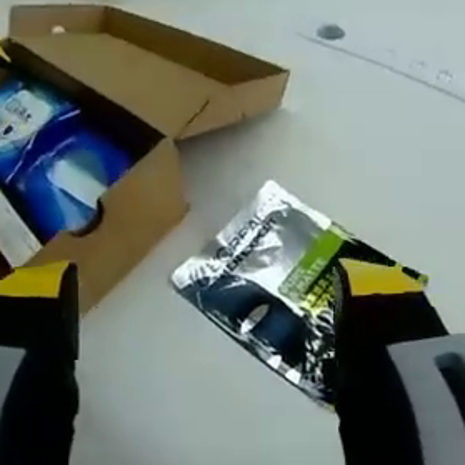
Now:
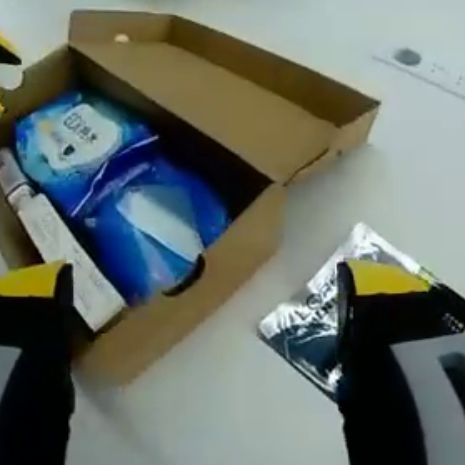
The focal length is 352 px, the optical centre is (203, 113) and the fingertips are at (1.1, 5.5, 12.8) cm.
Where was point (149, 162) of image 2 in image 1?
[74, 135]
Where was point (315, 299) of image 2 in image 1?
[226, 252]
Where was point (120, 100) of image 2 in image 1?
[52, 83]
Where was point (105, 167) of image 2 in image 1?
[34, 138]
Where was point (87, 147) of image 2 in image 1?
[23, 125]
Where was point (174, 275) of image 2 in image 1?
[83, 222]
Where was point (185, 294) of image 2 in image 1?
[91, 236]
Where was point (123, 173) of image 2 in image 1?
[53, 147]
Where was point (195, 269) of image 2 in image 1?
[97, 214]
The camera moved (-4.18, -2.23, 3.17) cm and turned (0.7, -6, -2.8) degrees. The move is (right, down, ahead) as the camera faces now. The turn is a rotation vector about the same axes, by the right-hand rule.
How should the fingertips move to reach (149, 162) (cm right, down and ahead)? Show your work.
Same point in image 1: (74, 135)
Lens distortion: too large to triangulate
Depth ≈ 27.3 cm
Right of the camera = (x − centre x) × depth / focal length = (149 − 203) × 27.3 / 352 = -4.2 cm
Down from the camera = (y − centre y) × depth / focal length = (162 − 113) × 27.3 / 352 = 3.8 cm
Offset = (right, down, depth) − fingertips = (-4.2, 3.8, 27.3) − (1.1, 5.5, 12.8) = (-5.3, -1.7, 14.5) cm
Would the fingertips close on that exact spot? no
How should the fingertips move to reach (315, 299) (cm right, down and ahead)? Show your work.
Same point in image 1: (226, 252)
Lens distortion: too large to triangulate
Depth ≈ 21.7 cm
Right of the camera ≈ 8.0 cm
Down from the camera ≈ 13.3 cm
Offset = (right, down, depth) − fingertips = (8.0, 13.3, 21.7) − (1.1, 5.5, 12.8) = (6.9, 7.8, 8.9) cm
Would the fingertips close on that exact spot? no
